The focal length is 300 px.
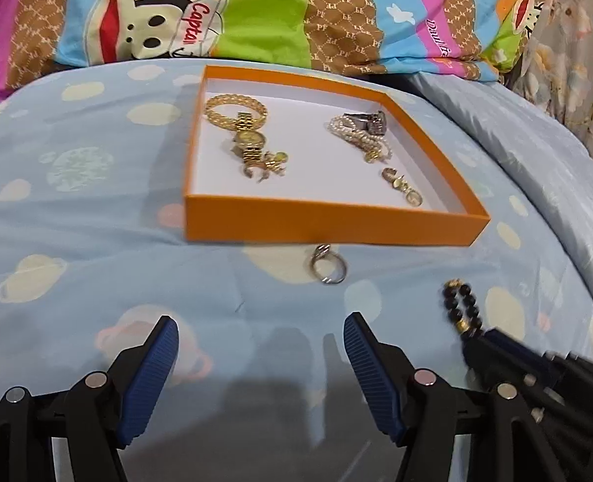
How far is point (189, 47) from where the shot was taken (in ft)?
1.158

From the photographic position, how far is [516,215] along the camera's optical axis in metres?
0.282

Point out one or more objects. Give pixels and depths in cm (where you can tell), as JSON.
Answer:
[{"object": "pale blue quilt", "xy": [555, 164]}, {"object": "silver ring", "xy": [327, 264]}, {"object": "orange box", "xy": [328, 219], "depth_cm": 16.1}, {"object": "pearl bracelet", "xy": [360, 137]}, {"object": "gold watch", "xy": [242, 127], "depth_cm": 23.1}, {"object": "dark bead bracelet", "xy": [462, 307]}]

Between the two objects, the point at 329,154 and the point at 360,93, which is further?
the point at 360,93

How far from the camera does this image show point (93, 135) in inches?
7.72

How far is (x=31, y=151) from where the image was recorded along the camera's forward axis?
168 millimetres

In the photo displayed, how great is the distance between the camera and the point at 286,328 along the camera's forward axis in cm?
13.9

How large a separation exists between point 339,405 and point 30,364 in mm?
142

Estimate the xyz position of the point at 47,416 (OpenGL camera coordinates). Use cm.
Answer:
(-6.7, -5.0, -5.2)

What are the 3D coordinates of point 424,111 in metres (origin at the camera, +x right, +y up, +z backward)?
(0.205, 0.198, -0.414)

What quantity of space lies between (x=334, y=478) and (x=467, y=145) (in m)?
0.423

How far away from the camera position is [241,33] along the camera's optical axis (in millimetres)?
379

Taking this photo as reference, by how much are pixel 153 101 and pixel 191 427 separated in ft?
0.891

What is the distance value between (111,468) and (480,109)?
0.578 m

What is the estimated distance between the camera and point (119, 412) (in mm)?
60

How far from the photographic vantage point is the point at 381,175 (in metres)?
0.247

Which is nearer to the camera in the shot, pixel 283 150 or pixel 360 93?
pixel 283 150
